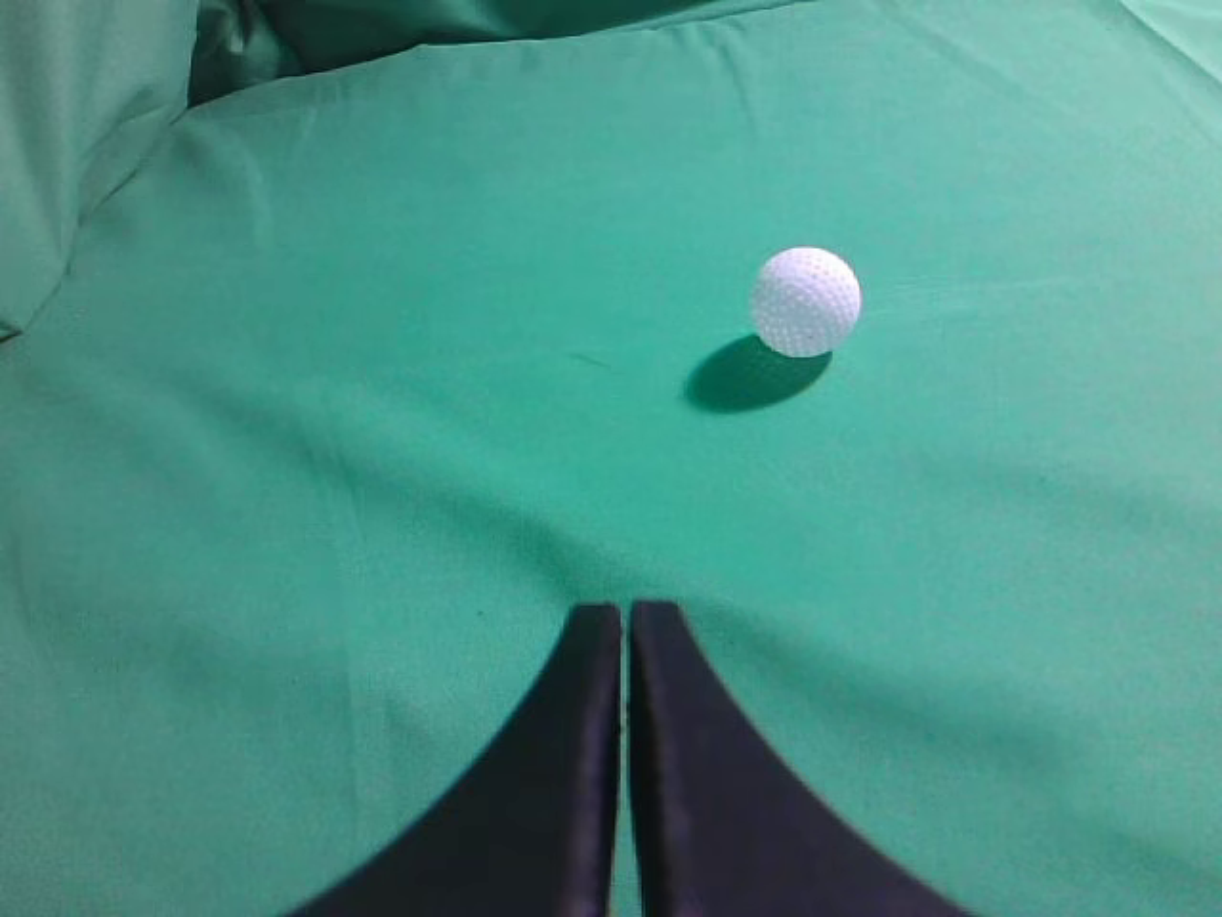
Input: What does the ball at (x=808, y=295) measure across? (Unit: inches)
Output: It's about 1.4in across.
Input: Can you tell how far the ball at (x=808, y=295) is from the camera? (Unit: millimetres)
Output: Depth: 318mm.
